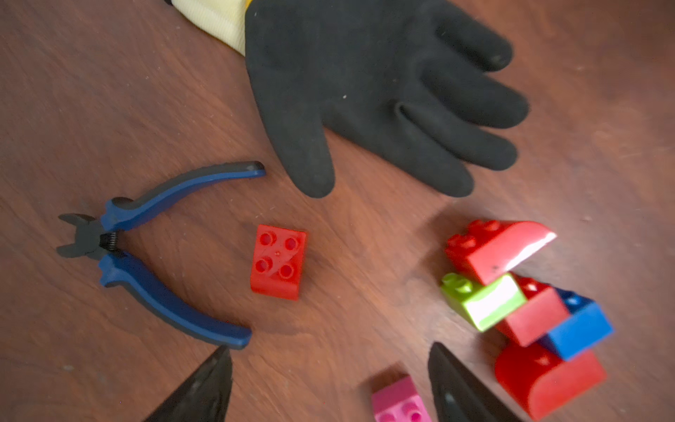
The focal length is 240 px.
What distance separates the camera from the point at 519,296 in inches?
5.33

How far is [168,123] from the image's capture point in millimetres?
175

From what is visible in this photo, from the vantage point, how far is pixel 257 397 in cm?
17.6

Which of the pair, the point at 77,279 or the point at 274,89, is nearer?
the point at 274,89

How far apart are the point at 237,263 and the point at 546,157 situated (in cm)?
23.2

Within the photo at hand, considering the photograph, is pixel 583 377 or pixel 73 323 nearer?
pixel 583 377

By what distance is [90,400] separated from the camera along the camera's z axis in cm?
18.2

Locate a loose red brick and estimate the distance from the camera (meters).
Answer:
(278,261), 0.155 meters

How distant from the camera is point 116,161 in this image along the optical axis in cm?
17.7

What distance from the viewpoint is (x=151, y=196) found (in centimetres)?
15.7

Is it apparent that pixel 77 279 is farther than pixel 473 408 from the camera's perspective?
Yes

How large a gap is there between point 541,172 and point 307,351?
20.6 centimetres

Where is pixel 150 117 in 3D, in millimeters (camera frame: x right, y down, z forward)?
(-136, -69, 176)

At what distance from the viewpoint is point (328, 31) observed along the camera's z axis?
142 mm

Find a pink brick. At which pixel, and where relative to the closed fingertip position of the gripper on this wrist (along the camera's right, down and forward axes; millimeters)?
(396,400), offset (42, 64, 61)

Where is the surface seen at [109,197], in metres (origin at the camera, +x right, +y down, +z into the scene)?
(-0.168, -0.013, 0.178)

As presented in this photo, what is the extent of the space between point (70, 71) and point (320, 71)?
0.196 m

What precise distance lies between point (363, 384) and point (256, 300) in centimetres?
9.7

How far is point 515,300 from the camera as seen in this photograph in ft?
0.445
